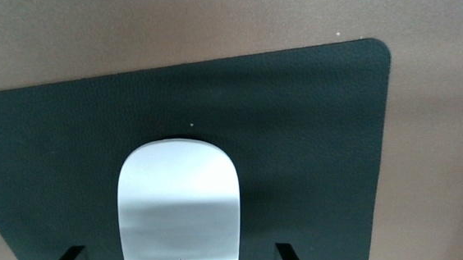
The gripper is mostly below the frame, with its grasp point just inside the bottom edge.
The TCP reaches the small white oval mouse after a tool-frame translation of 0cm left, 3cm up and 1cm back.
